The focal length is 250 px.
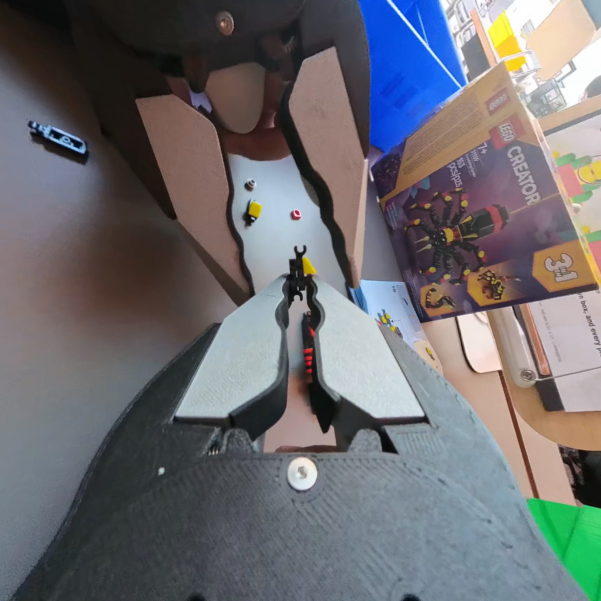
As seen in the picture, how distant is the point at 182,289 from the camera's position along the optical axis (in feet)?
0.50

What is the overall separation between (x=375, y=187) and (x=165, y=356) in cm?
29.5

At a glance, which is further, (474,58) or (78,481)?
(474,58)

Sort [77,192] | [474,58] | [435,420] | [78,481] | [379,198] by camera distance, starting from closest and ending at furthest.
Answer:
[435,420], [78,481], [77,192], [379,198], [474,58]

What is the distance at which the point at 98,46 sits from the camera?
3.21 inches

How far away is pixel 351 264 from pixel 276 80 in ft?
0.30

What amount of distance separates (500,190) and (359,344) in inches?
8.93

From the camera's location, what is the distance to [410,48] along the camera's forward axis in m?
0.22

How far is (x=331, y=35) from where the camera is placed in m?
0.09

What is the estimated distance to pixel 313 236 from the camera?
0.23m

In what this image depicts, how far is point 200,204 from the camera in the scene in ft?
0.34

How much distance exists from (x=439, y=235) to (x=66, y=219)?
0.29 m

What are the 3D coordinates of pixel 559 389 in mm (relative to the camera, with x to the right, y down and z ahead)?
(257, 88, 251)

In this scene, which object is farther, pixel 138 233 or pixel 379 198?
pixel 379 198

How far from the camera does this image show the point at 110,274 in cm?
13.2

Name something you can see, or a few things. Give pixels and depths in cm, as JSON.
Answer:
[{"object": "black plate", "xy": [59, 141], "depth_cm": 12.8}, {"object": "yellow wedge", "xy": [309, 267], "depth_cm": 12.3}]

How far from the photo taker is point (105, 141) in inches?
5.80

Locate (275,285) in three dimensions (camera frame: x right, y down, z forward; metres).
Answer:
(-0.012, -0.007, 0.120)
